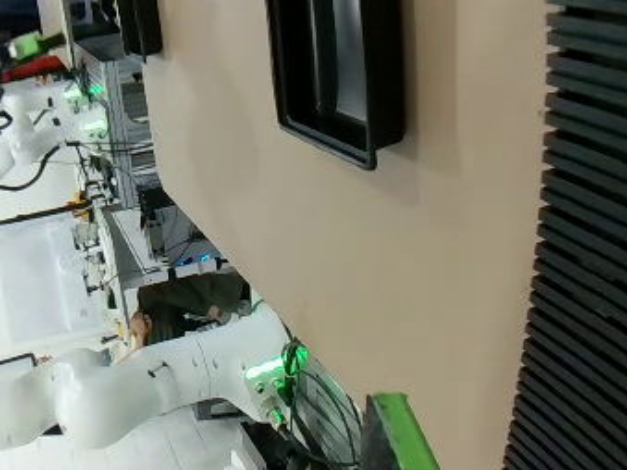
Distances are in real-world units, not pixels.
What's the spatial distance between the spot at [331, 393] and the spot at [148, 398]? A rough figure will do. about 28 cm
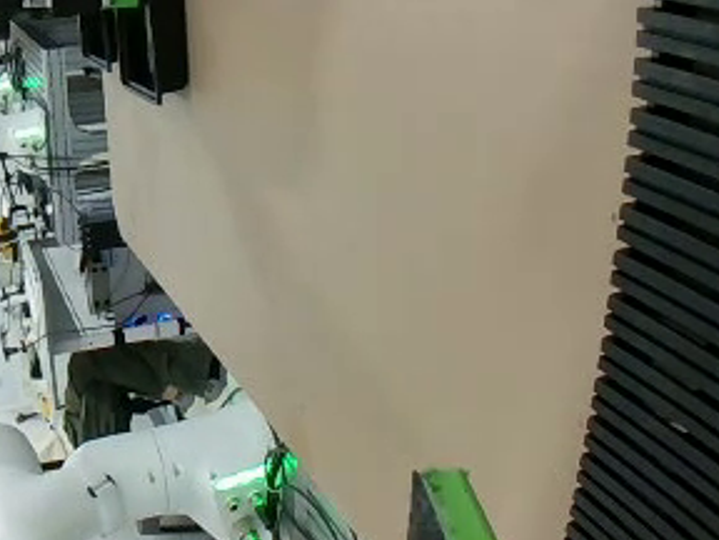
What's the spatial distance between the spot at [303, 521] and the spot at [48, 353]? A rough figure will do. about 179 cm
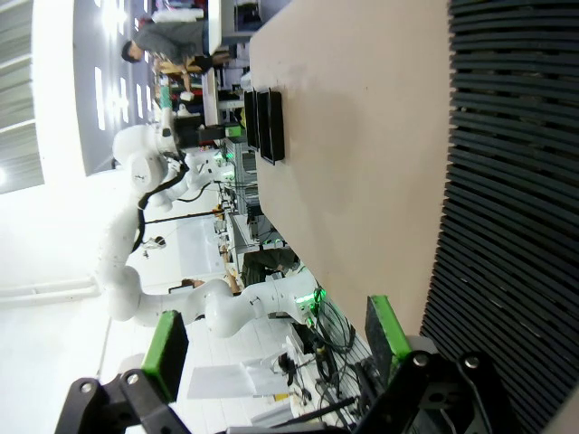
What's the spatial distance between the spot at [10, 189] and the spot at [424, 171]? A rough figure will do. about 487 cm
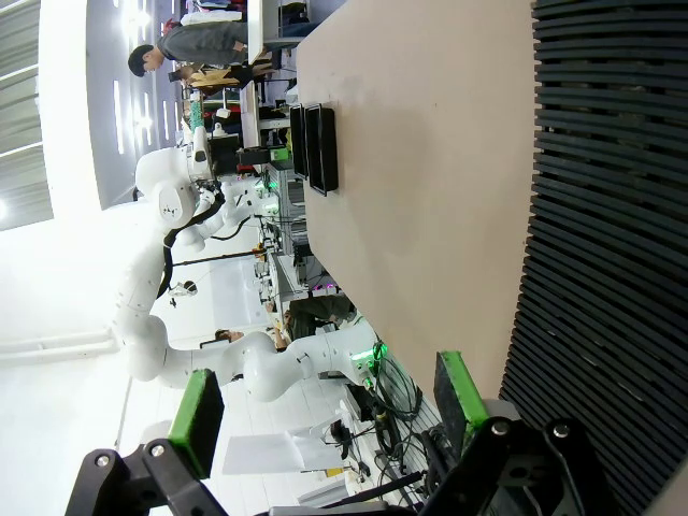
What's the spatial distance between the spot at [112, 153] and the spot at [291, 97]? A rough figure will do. about 308 cm
